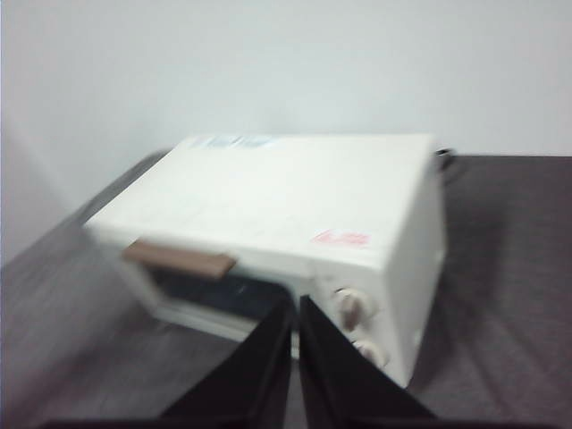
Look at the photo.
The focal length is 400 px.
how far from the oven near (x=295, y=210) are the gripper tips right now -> 26.6 centimetres
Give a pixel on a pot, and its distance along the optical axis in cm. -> not in the image
